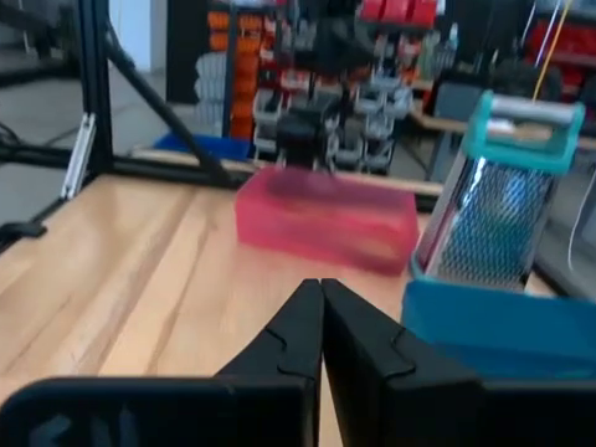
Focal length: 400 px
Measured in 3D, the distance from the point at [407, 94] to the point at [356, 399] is 2.315 metres.
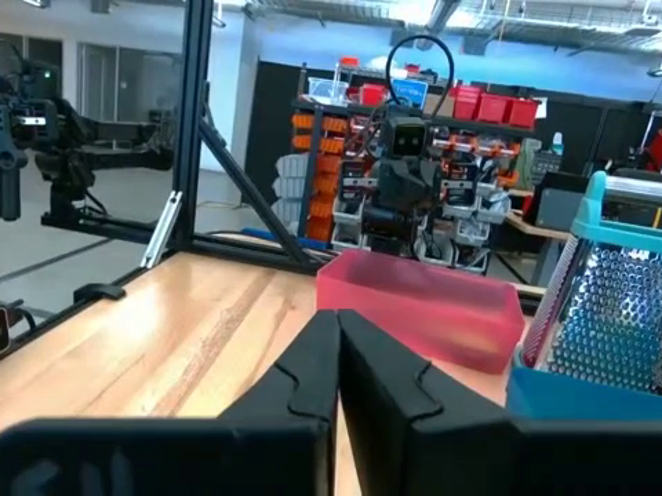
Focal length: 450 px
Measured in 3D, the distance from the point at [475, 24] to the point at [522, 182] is 2.509 metres.
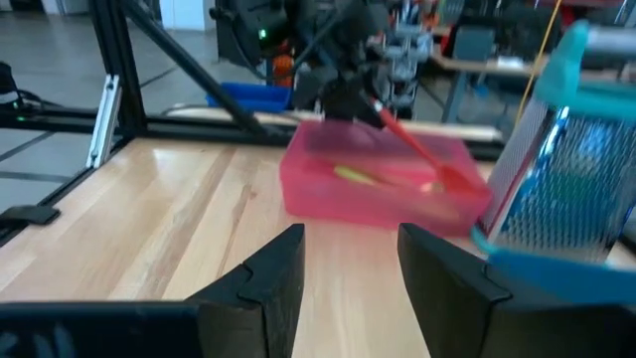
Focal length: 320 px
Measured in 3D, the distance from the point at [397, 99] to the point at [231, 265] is 1.996 metres.
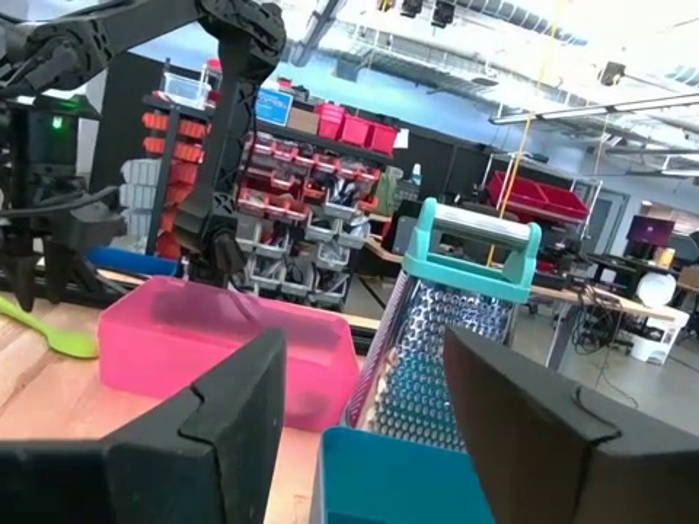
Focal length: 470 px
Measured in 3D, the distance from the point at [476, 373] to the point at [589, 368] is 4.066 metres.
